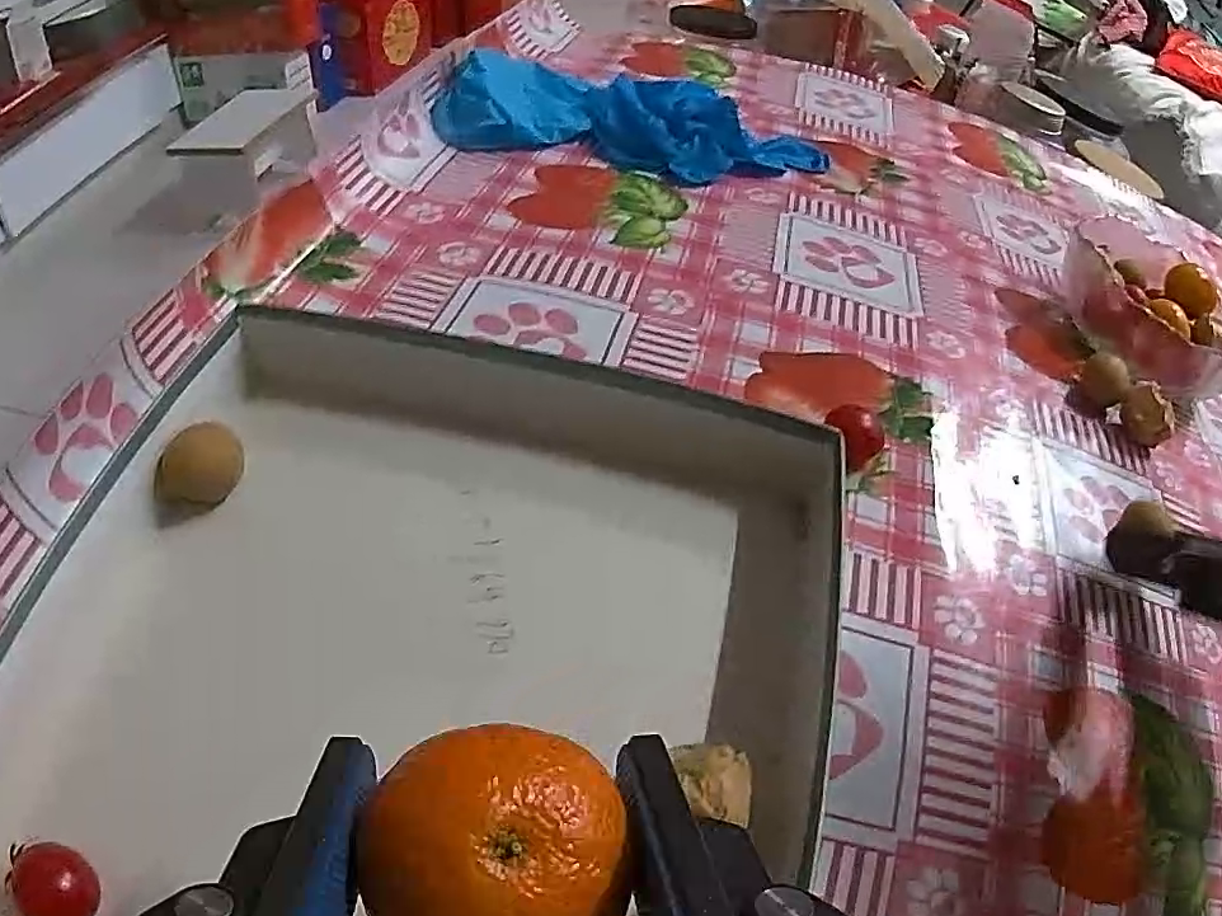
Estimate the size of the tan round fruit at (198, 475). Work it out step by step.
True size ≈ 2.7 cm
Edges: (195, 506), (205, 422)
Size in the image = √((205 - 195)² + (506 - 422)²) = 85 px
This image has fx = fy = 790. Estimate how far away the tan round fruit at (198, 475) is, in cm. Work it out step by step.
Depth = focal length × true size / size in the image = 790 × 2.7 / 85 = 25.1 cm
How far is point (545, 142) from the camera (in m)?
0.399
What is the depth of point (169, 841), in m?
0.184
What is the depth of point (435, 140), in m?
0.390
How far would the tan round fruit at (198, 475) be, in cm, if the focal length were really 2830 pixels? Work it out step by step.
Depth = focal length × true size / size in the image = 2830 × 2.7 / 85 = 89.9 cm
